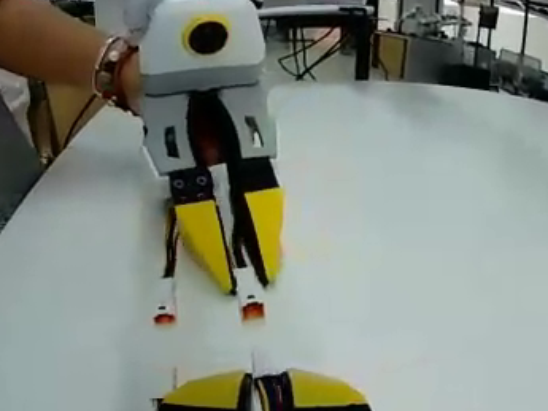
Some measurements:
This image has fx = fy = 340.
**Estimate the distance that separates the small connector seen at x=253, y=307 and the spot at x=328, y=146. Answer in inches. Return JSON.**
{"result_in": 8.3}

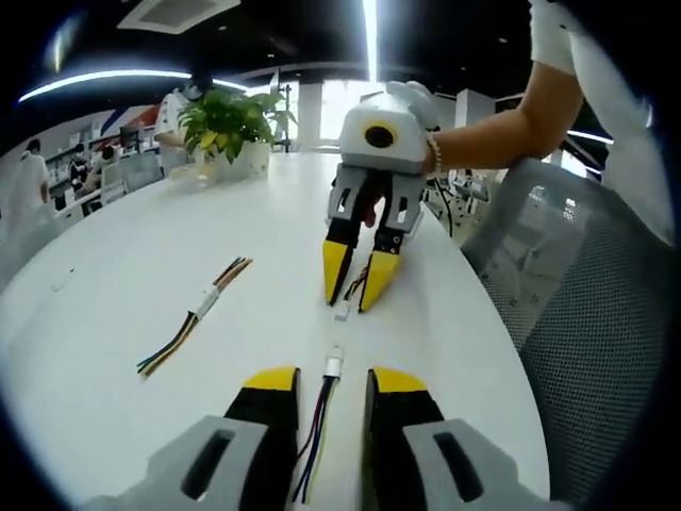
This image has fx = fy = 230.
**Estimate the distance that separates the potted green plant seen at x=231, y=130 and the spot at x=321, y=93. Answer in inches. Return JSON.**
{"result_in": 176.1}

